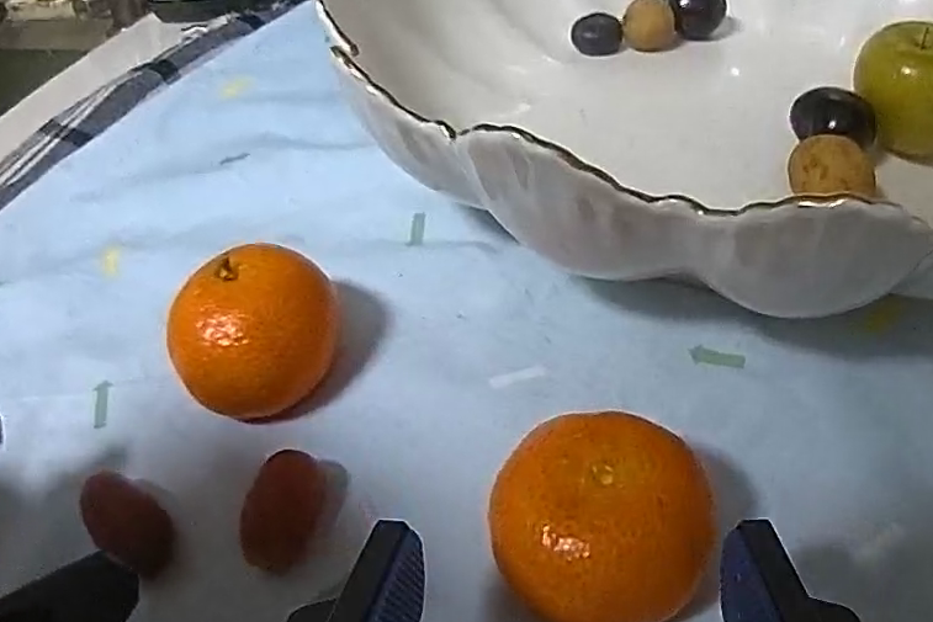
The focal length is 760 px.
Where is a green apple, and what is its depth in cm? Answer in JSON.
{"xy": [920, 72], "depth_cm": 22.1}
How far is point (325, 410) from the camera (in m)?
0.184
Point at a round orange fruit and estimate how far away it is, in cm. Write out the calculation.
Position in the image: (598, 516)
Edges: (490, 531), (714, 519)
Size in the image = sqrt((714 - 490)^2 + (531 - 519)^2) = 224 px
True size: about 4.2 cm
Distance from the camera = focal length * true size / size in the image = 760 * 4.2 / 224 = 14.2 cm
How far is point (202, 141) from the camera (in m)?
0.277
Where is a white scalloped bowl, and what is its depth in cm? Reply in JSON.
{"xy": [646, 127], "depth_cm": 26.4}
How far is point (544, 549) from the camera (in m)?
0.131
